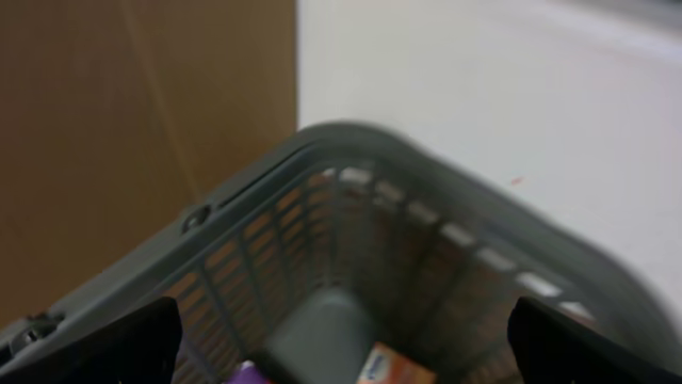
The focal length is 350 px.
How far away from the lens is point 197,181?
463 millimetres

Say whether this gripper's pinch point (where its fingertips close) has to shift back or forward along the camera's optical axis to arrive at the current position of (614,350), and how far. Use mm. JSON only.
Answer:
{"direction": "back", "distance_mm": 32}

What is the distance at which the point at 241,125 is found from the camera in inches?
19.15

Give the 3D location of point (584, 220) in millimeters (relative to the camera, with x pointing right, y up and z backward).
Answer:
(293, -33, -418)

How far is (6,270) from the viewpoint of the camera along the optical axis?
313mm

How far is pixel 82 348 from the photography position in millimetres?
65

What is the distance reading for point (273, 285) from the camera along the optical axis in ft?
1.170

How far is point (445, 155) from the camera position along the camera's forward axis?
48.2cm

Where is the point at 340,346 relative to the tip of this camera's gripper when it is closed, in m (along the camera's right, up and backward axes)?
(-0.004, -0.154, -0.328)

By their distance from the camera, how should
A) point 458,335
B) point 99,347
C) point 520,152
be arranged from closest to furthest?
point 99,347
point 458,335
point 520,152

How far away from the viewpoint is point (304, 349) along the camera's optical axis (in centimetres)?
41.8

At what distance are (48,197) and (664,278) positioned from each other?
66.0cm

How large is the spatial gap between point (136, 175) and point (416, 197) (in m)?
0.302

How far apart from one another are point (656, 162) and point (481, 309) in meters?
0.231

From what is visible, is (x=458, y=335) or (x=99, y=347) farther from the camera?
(x=458, y=335)

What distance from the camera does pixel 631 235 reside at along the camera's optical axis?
39.5 centimetres

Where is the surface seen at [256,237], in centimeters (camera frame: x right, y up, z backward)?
(-7.4, -3.7, -29.0)

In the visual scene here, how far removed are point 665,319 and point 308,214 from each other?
276 mm

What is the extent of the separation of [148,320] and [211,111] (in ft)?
1.279

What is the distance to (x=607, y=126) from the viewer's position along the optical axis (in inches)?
13.64

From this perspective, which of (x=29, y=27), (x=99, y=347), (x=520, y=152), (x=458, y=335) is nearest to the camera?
(x=99, y=347)

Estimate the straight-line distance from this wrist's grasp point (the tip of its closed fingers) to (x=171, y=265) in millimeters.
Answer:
172

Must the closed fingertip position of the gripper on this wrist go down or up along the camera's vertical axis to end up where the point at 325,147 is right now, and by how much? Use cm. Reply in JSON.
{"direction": "up", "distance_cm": 7.3}

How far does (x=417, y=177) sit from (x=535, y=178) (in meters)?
0.221

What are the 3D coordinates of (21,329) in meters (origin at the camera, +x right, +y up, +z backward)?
(-0.165, -0.069, -0.175)

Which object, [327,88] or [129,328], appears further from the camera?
[327,88]

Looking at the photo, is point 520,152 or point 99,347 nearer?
point 99,347
